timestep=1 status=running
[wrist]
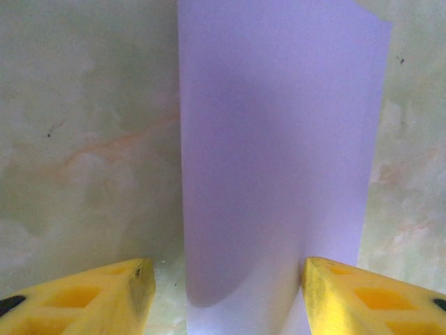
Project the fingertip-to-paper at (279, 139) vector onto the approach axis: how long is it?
Ignoring sideways offset, the paper at (279, 139) is ahead of the fingertips along the tool axis by 2.1 centimeters.
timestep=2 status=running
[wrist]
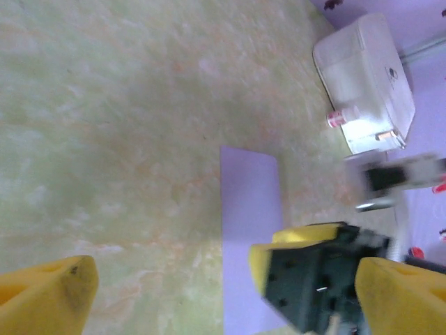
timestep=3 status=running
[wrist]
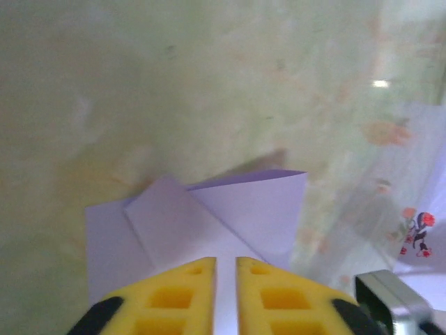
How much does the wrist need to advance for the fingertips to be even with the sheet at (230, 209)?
The axial distance from the jaws to the sheet at (230, 209) is 0.9 centimeters.
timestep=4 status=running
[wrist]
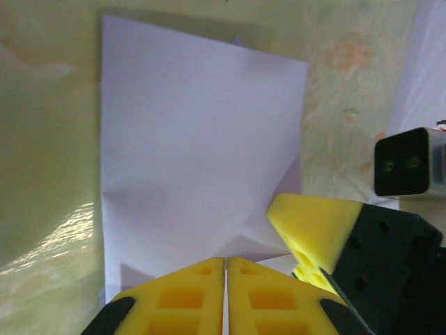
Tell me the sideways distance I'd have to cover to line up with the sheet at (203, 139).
For the fingers to line up with the sheet at (203, 139), the hand should shift 1.2 centimeters left.
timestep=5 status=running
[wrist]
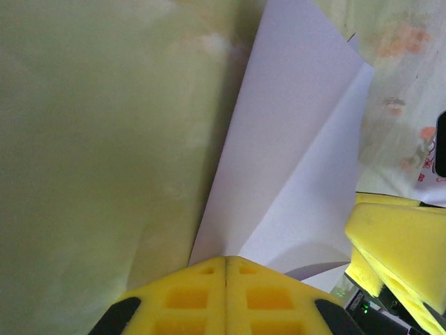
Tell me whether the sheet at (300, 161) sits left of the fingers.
No
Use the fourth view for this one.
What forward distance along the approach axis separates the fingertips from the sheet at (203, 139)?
In the gripper's forward direction, the gap from the tips to the sheet at (203, 139) measures 5.1 centimeters.
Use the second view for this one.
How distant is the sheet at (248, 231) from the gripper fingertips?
The gap between the jaw tips and the sheet at (248, 231) is about 22.3 centimeters.
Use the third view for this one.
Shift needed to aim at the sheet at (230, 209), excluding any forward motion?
Aligning the claw with the sheet at (230, 209) in the gripper's own frame takes 0.1 centimeters right and 1.2 centimeters up.
